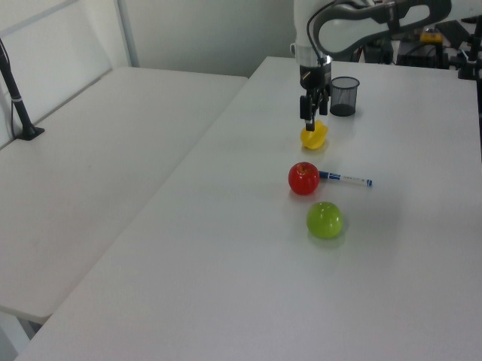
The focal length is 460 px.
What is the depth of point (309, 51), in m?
1.038
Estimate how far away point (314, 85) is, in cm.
109.0
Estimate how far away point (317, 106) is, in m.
1.121
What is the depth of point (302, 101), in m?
1.093
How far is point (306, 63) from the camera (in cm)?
105.9
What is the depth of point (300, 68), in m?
1.093
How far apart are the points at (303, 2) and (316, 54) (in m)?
0.117
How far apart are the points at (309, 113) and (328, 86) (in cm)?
12.9
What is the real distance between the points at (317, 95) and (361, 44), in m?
0.228
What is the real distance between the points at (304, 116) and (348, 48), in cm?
23.6
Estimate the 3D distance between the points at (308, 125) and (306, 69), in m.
0.139
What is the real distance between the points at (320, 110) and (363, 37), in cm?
33.5
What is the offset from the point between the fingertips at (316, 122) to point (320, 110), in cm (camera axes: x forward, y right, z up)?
2.1, 1.3, 3.6
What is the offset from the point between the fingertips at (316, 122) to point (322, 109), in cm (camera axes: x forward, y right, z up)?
1.7, 1.9, 3.8
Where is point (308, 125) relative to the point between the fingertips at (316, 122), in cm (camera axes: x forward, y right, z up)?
-5.0, -2.9, -1.2
